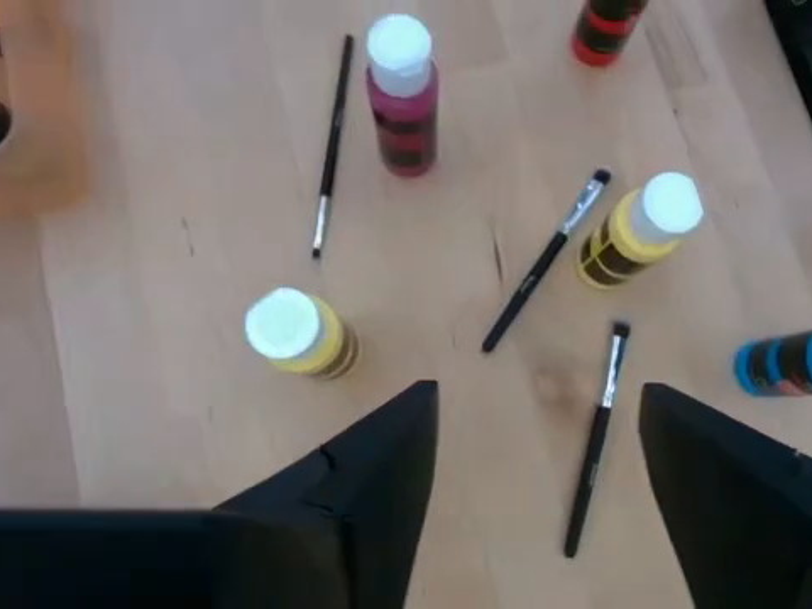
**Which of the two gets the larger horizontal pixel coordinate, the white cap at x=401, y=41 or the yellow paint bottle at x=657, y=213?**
The yellow paint bottle.

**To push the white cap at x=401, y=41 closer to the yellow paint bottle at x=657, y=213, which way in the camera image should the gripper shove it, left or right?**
Right.

